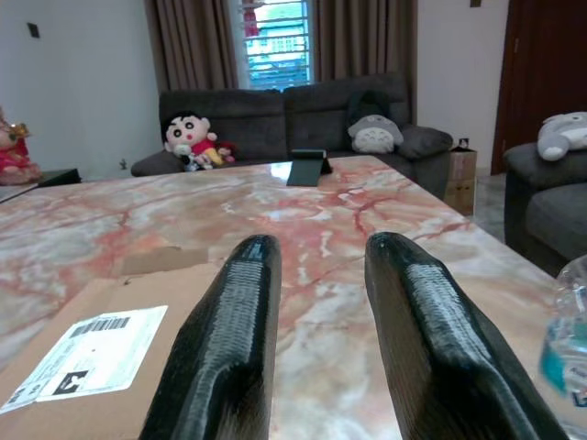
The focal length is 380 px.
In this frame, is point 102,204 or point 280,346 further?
point 102,204

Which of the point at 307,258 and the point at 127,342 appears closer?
the point at 127,342

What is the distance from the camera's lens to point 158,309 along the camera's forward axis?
349mm

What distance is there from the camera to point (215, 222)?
23.62 inches

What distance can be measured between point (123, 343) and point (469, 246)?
0.392 meters

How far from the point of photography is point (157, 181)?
0.910 metres

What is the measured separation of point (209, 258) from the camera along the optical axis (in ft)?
1.558

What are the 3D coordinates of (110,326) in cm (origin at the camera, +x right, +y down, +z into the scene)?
(-16.8, 9.9, 33.3)

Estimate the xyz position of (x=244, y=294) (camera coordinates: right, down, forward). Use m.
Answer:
(-0.009, 0.014, 0.065)

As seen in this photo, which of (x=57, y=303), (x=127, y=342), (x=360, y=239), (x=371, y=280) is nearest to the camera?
(x=371, y=280)

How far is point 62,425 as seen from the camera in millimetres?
234

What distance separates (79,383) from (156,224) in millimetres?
372

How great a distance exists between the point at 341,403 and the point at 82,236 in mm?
520

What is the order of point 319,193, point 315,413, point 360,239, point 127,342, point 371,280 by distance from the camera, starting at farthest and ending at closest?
point 319,193 → point 360,239 → point 127,342 → point 315,413 → point 371,280

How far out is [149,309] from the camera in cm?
35.2

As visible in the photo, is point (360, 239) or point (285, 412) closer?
point (285, 412)

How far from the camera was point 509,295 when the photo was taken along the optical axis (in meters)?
0.354

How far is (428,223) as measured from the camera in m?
0.528

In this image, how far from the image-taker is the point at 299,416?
0.803ft

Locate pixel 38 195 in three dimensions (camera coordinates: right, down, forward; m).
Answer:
(-0.619, -0.052, 0.883)

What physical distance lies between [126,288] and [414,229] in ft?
1.213

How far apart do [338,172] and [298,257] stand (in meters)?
0.419

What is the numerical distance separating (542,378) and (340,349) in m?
0.141
